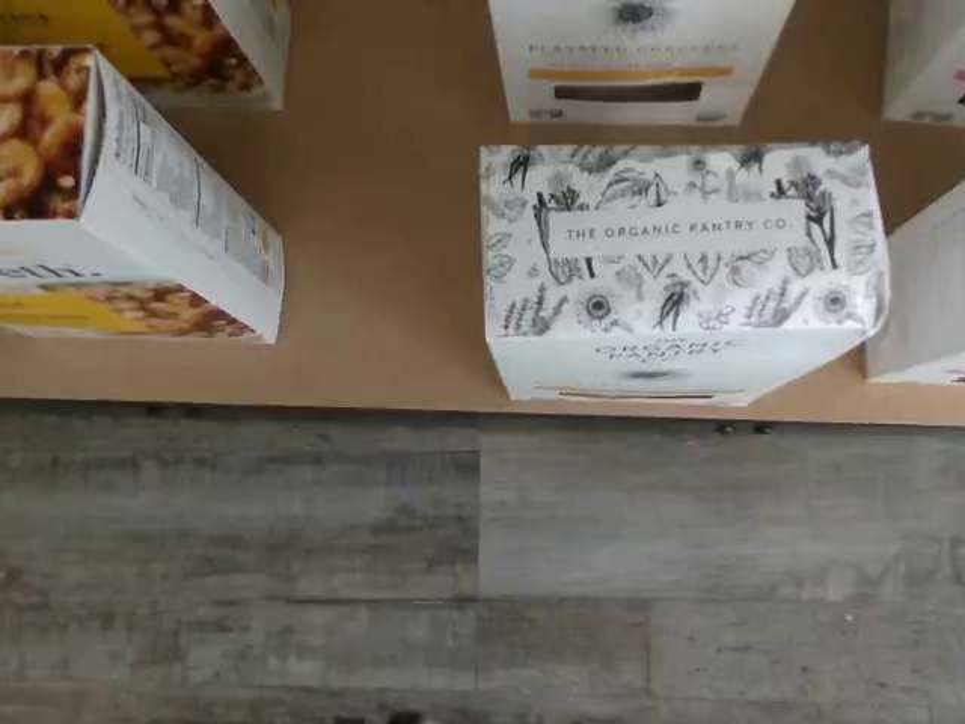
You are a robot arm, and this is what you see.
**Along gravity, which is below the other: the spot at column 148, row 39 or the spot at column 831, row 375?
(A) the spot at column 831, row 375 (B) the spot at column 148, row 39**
A

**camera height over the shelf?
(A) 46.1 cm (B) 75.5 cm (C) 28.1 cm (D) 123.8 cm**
A

